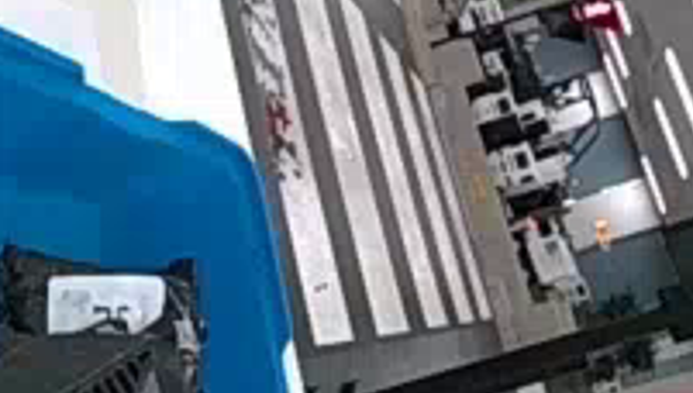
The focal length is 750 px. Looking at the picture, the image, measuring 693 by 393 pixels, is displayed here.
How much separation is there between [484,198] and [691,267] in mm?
5778

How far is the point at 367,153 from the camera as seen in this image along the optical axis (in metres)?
3.851

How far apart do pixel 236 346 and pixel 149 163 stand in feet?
0.375

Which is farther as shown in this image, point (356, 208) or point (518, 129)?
point (518, 129)

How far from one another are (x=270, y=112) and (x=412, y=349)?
1560 millimetres

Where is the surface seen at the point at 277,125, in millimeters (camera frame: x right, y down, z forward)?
(-259, -278, 2927)

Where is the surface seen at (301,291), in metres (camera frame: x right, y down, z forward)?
(-0.148, 0.325, 2.697)

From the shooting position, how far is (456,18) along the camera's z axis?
752.8 cm

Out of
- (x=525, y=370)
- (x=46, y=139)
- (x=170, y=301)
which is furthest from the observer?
(x=525, y=370)

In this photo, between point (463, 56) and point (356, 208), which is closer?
point (356, 208)

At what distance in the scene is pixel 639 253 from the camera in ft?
27.633

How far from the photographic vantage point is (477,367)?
1.625m

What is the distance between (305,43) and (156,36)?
3066 mm

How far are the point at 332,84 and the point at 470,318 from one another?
2597mm

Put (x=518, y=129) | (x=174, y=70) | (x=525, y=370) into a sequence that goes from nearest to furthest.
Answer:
(x=174, y=70) → (x=525, y=370) → (x=518, y=129)

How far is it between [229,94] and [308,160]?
244.8 cm

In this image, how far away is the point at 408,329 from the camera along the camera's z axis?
12.650 ft

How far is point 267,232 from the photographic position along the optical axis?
0.474 m

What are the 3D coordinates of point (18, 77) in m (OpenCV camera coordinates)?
(-0.128, -0.048, 0.306)

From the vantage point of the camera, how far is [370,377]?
314.4 cm

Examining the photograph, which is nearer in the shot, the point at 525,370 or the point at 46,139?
the point at 46,139

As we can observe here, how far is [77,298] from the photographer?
348 mm

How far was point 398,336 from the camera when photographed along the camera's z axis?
12.046 ft
